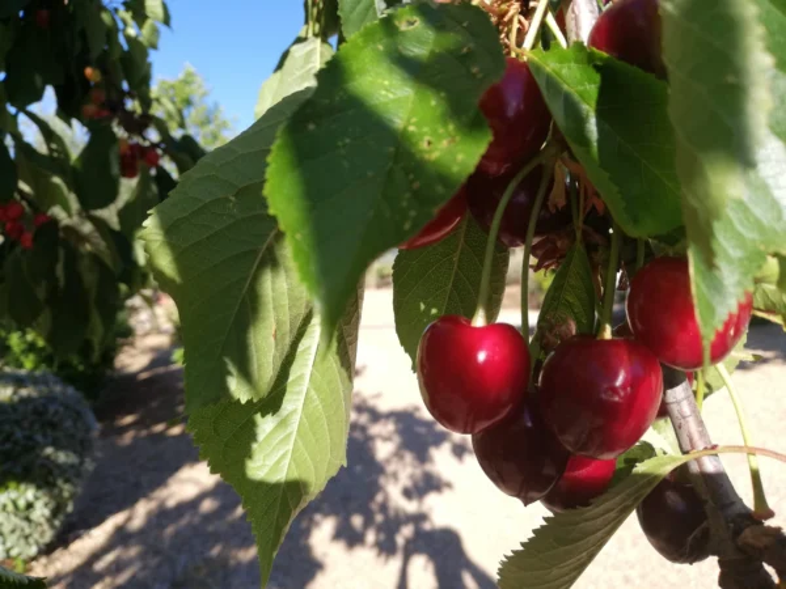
Camera-to-fruit stalk near (495,224) range?
178 millimeters

What's the minimum gripper opening that fits around the ripe cherry near (600,394)?
25 millimeters

Estimate the actual length of the cherry near (677,316).
23 millimeters

